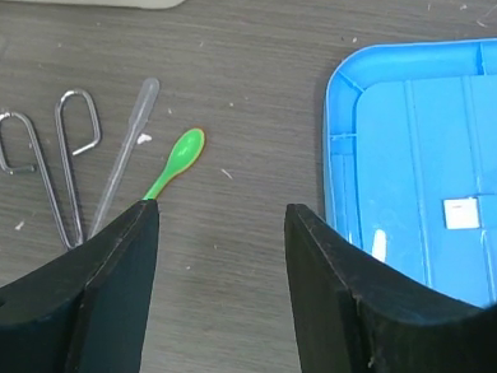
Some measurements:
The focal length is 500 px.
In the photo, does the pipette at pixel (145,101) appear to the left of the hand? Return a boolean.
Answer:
True
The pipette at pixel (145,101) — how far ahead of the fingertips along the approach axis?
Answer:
7.1 inches
